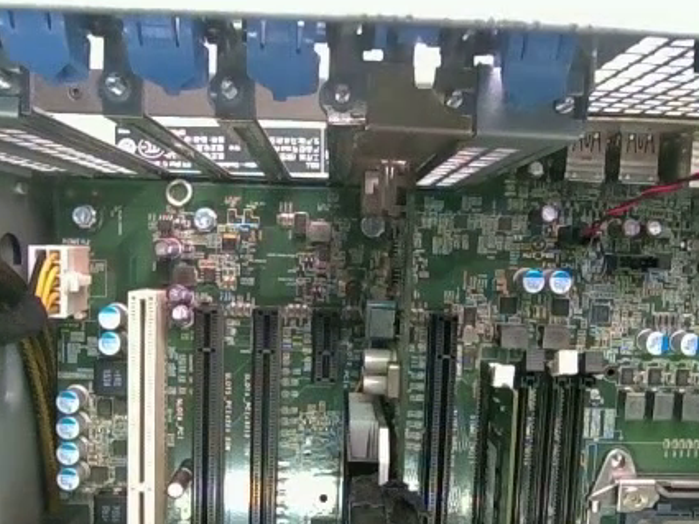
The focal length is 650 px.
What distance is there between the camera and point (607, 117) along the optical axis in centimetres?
19.4

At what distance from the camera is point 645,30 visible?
79 millimetres

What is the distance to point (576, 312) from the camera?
9.09 inches

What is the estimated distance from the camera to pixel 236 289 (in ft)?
0.75

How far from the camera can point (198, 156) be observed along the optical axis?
0.583 ft

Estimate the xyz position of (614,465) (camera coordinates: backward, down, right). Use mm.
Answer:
(-231, 75, 97)

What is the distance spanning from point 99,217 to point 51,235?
2.3cm

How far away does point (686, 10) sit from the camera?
79 millimetres

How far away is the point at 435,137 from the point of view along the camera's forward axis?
12.4 centimetres

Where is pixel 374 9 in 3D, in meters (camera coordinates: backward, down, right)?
(-0.077, -0.029, 0.003)

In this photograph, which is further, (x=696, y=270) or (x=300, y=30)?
(x=696, y=270)

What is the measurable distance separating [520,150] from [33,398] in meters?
0.18

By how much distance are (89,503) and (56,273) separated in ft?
0.28

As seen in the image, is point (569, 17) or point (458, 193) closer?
point (569, 17)

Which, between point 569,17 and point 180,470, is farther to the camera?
point 180,470

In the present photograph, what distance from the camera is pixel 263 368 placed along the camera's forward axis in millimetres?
227

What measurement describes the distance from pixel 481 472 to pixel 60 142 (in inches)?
6.84

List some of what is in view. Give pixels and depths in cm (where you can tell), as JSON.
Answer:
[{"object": "gpu", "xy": [372, 436]}, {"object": "green motherboard", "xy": [305, 281], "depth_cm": 22.8}]
